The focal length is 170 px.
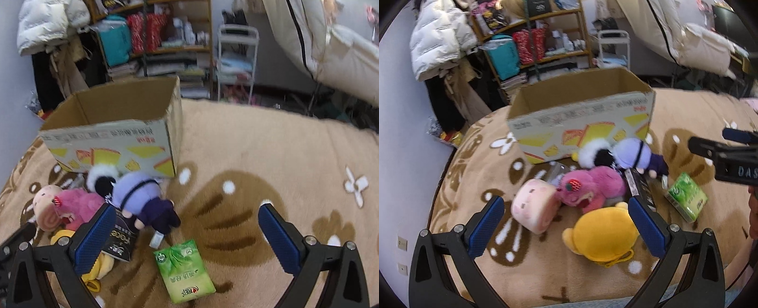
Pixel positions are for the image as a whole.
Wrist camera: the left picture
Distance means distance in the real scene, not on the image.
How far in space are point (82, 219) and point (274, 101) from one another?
1.34 meters

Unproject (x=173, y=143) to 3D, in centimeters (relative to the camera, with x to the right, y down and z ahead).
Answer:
(-2.2, -1.6, 23.8)

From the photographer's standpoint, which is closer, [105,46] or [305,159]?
[305,159]

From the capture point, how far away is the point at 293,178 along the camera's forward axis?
255 mm

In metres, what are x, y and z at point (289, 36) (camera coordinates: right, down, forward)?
(0.401, -0.472, 0.459)

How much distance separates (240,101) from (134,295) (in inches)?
42.50

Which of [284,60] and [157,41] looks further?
[284,60]

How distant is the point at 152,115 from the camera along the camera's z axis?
1.136ft

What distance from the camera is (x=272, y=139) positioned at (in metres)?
0.32

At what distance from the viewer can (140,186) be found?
21.5 cm

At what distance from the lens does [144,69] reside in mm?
832

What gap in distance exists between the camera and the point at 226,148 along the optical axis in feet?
1.02

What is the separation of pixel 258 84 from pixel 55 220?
4.722ft

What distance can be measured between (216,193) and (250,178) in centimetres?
6.4

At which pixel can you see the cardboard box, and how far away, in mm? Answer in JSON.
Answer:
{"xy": [111, 144], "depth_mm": 217}

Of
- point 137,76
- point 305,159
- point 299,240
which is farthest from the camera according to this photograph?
point 137,76

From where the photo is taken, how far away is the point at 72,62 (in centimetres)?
77.2

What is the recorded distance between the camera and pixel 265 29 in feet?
2.73
